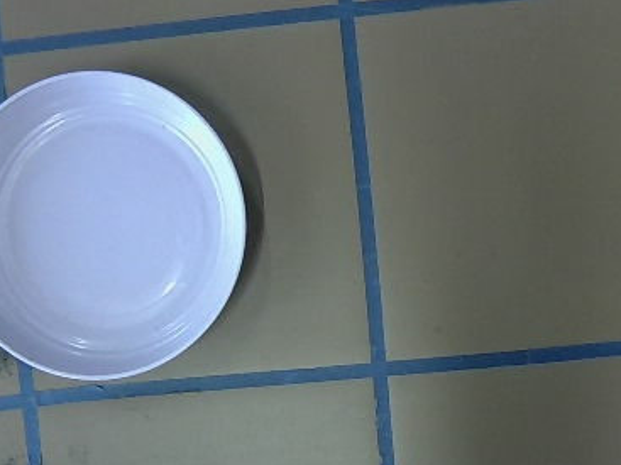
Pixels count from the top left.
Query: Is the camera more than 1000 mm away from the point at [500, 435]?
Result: nope
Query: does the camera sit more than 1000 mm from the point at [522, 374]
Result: nope
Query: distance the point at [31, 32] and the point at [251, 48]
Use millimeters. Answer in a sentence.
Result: The segment joining the point at [31, 32] and the point at [251, 48] has a length of 150 mm.
